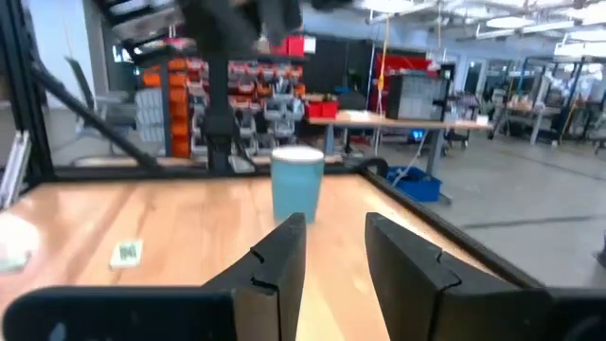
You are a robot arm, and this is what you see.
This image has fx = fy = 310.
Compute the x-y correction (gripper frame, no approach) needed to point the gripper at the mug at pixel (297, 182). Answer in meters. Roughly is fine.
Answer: Move the gripper 0.02 m left and 0.13 m down.
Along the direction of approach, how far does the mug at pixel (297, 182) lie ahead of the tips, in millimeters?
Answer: 360 mm ahead.
